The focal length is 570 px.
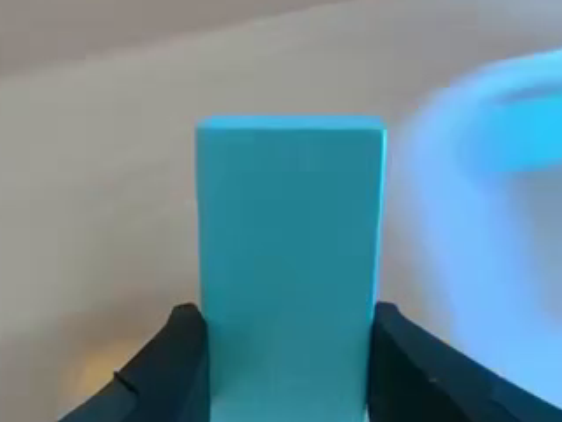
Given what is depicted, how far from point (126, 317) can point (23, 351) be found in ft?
0.136

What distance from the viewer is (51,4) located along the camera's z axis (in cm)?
21.9

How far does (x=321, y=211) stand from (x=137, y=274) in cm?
15.0

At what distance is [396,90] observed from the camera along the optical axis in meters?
0.265

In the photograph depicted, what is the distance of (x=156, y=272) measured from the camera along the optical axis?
8.95 inches

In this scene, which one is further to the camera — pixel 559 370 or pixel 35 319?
pixel 559 370

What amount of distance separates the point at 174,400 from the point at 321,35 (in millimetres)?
212

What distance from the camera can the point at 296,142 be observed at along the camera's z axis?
3.50 inches

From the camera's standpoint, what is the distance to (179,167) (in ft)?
0.762

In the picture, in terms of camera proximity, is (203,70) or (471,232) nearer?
(203,70)

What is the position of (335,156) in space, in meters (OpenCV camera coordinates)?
(0.008, -0.008, 0.090)

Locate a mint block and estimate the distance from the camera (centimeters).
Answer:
(289,277), 9.4 centimeters

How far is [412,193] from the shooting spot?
0.264 metres

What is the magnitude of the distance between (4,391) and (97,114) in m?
0.114

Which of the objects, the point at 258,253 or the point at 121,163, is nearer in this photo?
the point at 258,253

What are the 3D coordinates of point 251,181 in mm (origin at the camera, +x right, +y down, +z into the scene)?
(-5, -5, 90)

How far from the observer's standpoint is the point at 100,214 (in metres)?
0.221

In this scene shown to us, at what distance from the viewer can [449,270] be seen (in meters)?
0.267
